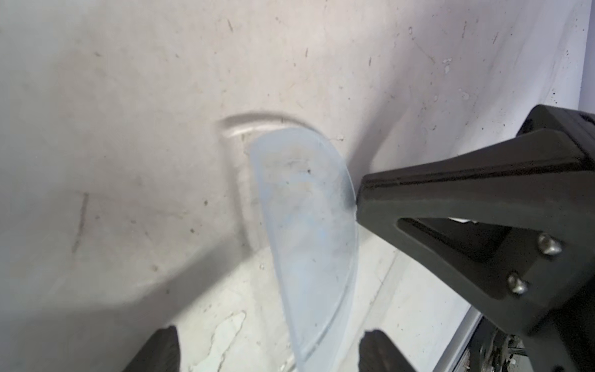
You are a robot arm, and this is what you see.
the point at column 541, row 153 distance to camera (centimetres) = 13.3
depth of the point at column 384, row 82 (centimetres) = 15.2
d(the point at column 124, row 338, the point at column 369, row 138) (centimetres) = 11.7
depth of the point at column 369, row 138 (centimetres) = 15.4
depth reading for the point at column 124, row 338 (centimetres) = 9.2
